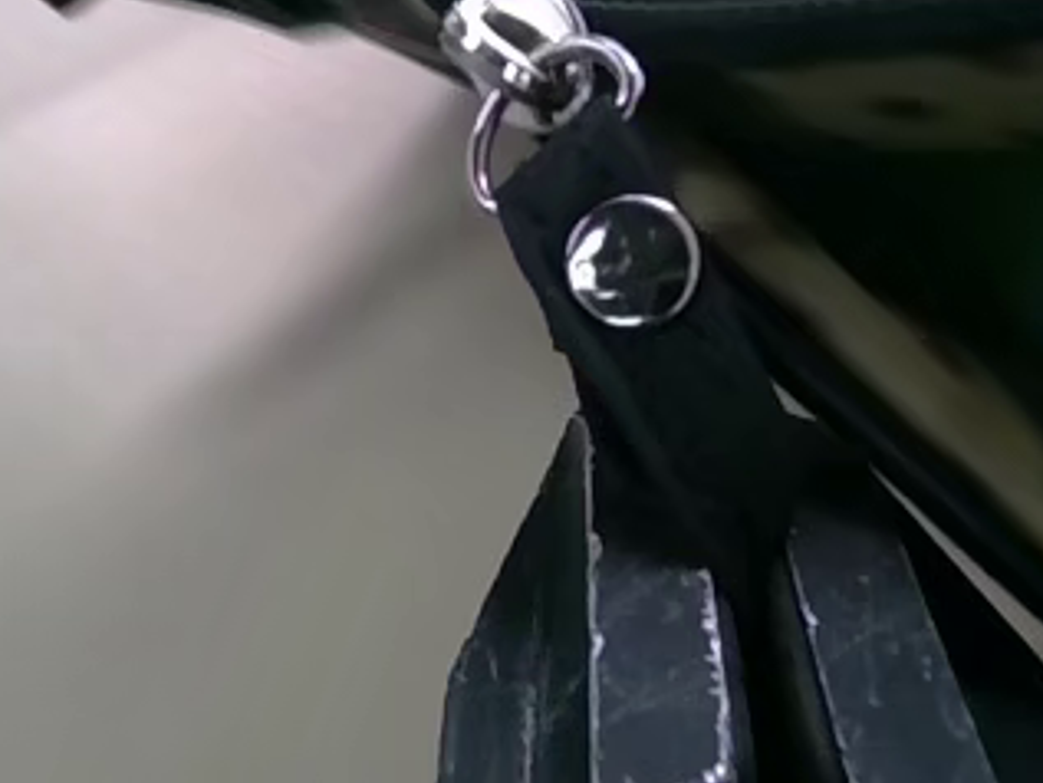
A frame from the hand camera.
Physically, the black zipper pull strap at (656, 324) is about 0.030 metres in length.
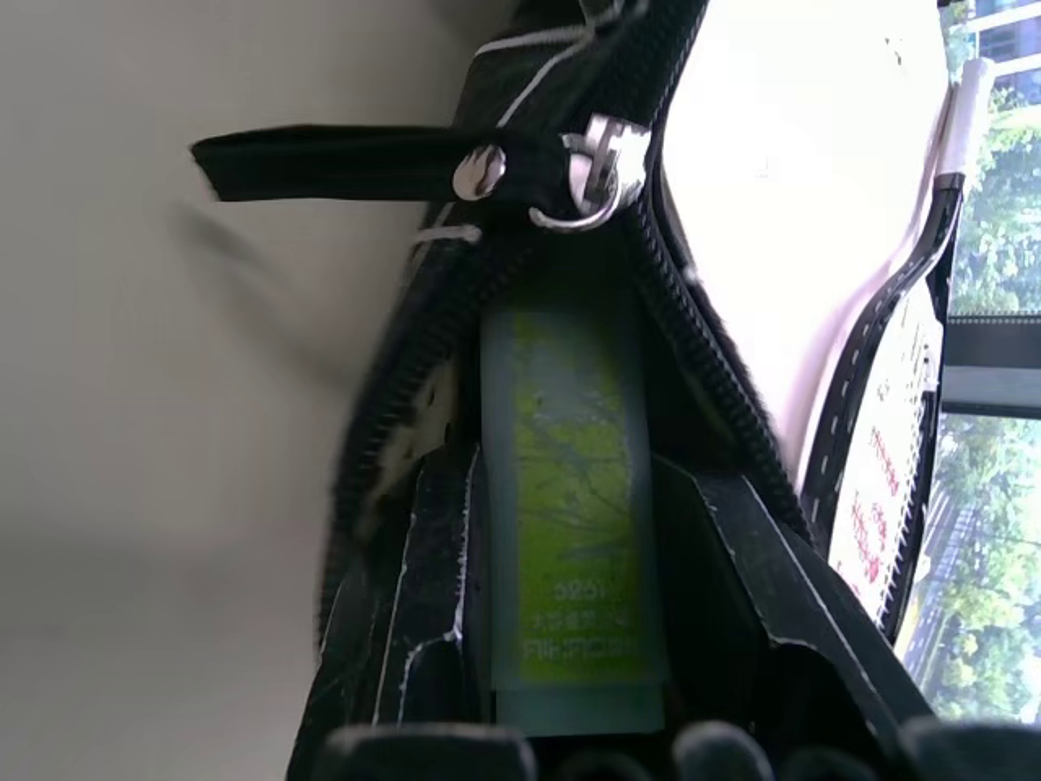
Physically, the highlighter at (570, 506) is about 0.054 metres in length.
